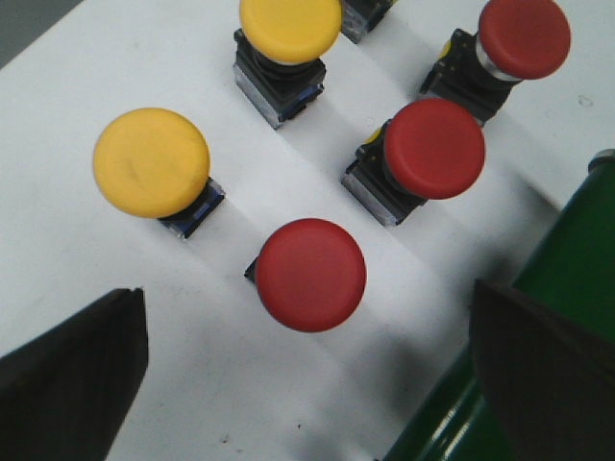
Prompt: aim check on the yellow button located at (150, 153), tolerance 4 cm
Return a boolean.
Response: false

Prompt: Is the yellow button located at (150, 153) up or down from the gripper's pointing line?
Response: up

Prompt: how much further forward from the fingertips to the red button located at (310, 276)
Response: 0.045 m

